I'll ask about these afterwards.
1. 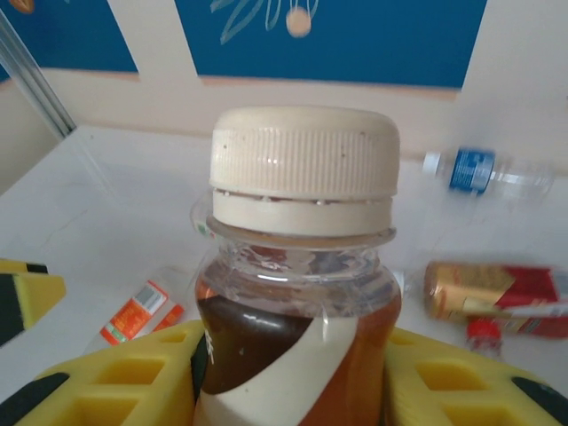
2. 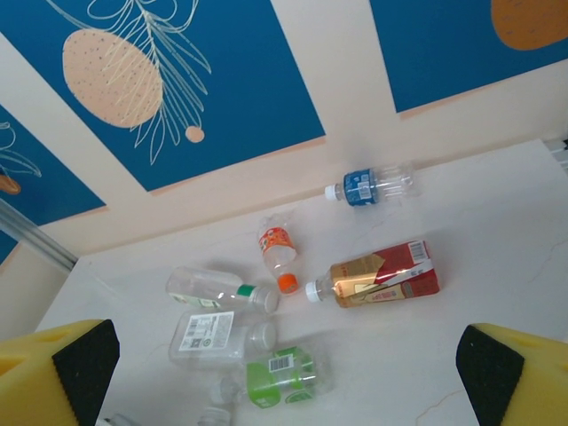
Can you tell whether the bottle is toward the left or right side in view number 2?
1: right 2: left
2
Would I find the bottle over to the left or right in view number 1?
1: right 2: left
1
